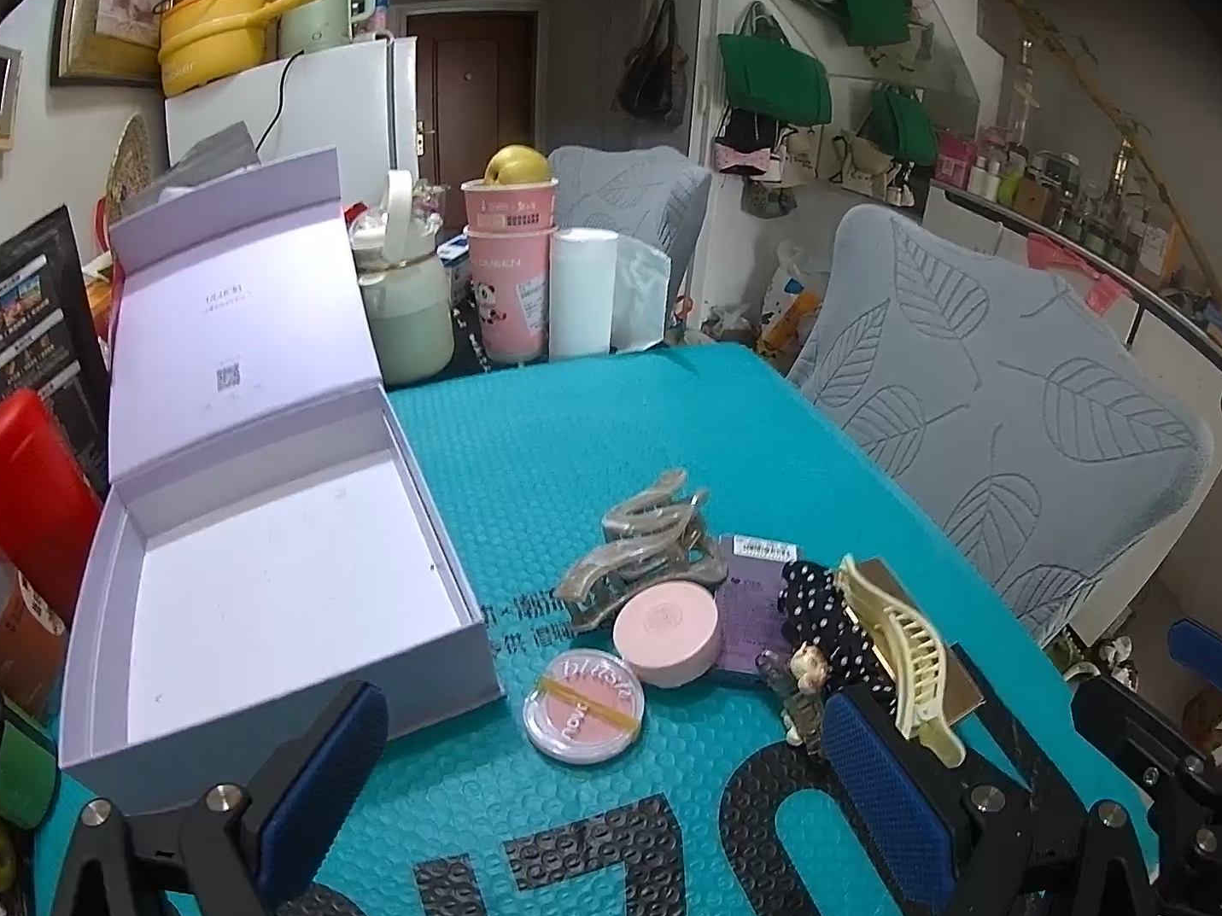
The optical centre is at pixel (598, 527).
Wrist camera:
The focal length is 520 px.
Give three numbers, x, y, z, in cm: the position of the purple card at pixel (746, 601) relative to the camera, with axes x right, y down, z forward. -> (7.6, 3.5, 26.1)
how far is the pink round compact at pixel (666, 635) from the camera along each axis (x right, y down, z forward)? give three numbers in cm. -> (3.0, 4.5, 22.9)
